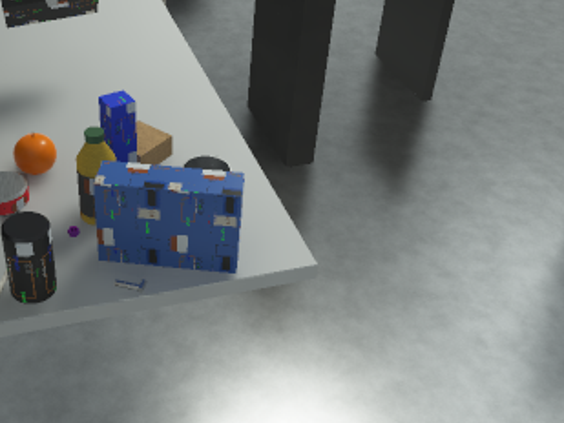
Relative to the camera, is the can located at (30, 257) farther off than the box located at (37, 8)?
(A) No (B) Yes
A
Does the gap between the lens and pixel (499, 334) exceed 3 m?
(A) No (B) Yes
A
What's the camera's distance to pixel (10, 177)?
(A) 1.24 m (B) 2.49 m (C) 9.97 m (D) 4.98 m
A
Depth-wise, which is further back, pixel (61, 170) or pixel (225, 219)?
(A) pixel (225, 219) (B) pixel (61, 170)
B
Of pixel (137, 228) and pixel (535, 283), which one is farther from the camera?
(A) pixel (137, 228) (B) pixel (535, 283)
B
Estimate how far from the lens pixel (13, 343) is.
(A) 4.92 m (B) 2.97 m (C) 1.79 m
C
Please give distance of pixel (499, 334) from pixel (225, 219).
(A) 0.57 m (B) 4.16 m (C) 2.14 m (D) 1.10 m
D
